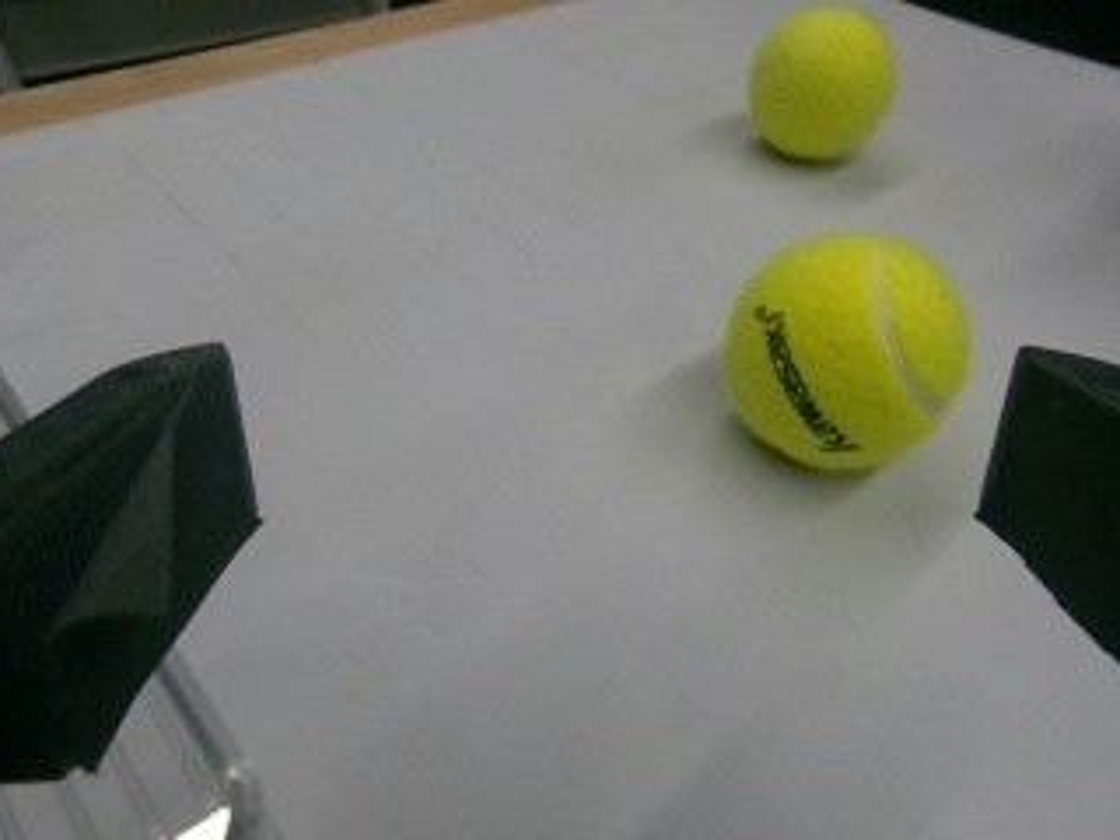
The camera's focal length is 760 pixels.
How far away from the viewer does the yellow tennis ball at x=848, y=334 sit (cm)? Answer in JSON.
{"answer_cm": 19.5}
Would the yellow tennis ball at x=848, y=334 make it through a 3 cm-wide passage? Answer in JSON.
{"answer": false}
